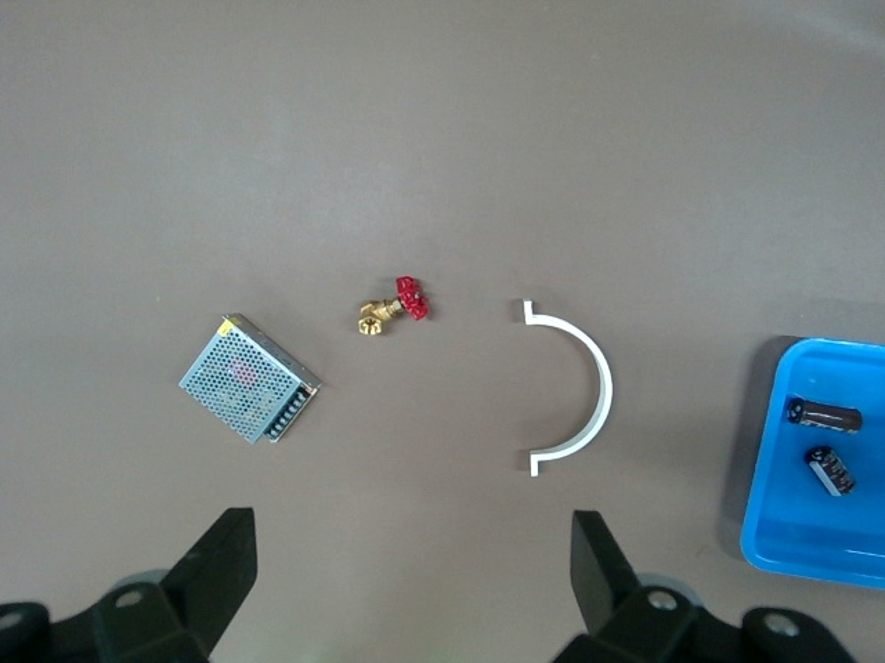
- Please report the distance between the lens and the red-handled brass valve at (x=376, y=314). (in inches) Leave out the unit.
= 23.1
- do i go right to grab the red-handled brass valve at (x=376, y=314)? Return a boolean.
= false
- How much do I need to move up or down, in my own frame, to center the gripper on the red-handled brass valve at (x=376, y=314) in inches?
= up by 2.0
